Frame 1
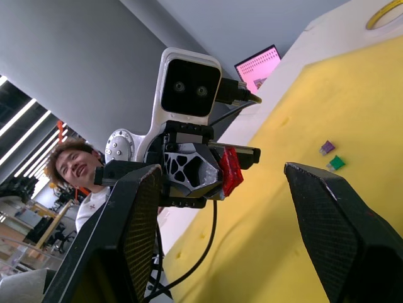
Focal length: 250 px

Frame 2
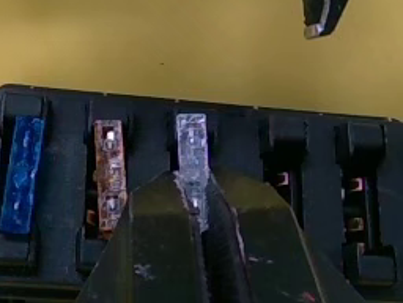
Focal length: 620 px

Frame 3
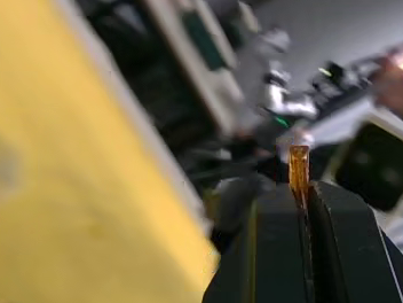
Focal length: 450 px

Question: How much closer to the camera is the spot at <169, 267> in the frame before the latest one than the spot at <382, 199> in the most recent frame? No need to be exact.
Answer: 17 cm.

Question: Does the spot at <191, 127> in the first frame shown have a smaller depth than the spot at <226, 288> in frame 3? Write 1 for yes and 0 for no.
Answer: 0

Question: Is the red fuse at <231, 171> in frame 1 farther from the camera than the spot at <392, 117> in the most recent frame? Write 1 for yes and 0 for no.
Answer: 0

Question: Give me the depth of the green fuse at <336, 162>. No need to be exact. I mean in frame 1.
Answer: Roughly 28 cm.

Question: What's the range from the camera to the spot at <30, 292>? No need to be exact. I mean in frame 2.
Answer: Roughly 11 cm.

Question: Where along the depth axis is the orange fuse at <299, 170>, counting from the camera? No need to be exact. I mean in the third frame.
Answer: Roughly 10 cm.

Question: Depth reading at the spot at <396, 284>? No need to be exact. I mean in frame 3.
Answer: Roughly 6 cm.

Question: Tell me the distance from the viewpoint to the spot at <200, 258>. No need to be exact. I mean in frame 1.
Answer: Roughly 36 cm.

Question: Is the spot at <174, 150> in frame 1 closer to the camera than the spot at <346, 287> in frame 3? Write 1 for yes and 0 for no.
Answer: 0

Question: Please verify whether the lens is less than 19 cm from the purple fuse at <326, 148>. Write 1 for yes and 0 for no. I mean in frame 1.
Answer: 0

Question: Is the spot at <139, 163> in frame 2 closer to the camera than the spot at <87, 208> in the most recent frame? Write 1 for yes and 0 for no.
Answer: 1

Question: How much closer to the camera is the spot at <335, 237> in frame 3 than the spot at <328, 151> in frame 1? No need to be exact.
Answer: 24 cm.

